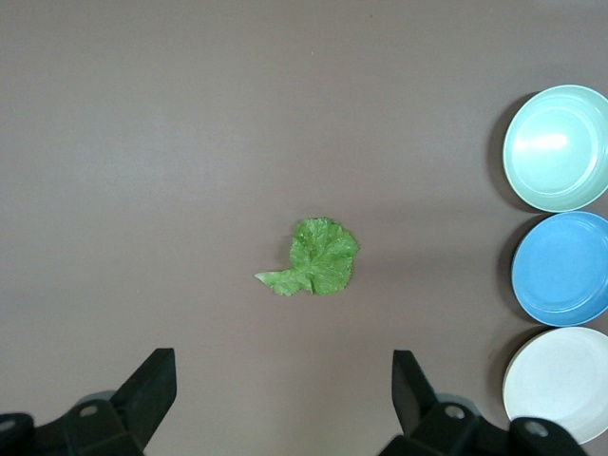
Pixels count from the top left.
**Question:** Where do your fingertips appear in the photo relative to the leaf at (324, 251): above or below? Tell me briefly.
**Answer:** In the photo, the fingertips are below the leaf at (324, 251).

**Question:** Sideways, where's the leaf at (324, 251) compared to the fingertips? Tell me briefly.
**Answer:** 0.038 m to the right, roughly.

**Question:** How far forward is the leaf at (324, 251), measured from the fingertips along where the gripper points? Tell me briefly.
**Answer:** 0.438 m from the fingertips.

